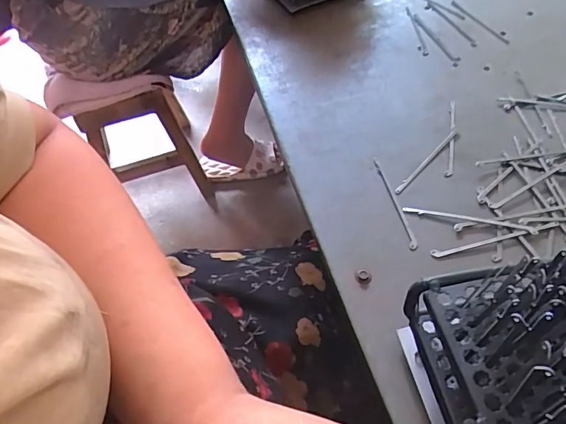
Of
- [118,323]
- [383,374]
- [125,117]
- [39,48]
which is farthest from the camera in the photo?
[125,117]

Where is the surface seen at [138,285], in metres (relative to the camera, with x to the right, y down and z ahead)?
(-0.077, 0.039, 0.235)

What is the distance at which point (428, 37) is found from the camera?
1.880 feet

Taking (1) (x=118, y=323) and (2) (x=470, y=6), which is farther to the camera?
(2) (x=470, y=6)

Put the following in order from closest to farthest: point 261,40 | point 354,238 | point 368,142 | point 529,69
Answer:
1. point 354,238
2. point 368,142
3. point 529,69
4. point 261,40

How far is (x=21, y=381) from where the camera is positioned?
4.63 inches

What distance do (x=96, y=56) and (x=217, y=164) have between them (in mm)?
415

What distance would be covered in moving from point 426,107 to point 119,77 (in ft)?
1.93

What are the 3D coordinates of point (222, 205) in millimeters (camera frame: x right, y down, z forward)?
(-149, -17, 1084)

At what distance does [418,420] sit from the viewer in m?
0.29

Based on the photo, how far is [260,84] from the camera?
1.770ft

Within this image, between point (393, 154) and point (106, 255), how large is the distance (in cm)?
31.3

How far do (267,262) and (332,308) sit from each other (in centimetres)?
8.6

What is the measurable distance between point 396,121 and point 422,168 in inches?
2.77

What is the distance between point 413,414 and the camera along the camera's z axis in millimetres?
297

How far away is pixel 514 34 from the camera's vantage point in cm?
58.3

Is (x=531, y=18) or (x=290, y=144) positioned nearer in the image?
(x=290, y=144)

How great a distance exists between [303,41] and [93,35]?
365 millimetres

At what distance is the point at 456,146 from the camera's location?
453 millimetres

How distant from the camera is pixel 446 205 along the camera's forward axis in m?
0.41

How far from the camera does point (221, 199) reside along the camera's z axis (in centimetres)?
109.0

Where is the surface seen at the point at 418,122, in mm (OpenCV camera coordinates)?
(149, -98, 484)

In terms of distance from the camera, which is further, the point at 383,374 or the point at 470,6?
the point at 470,6
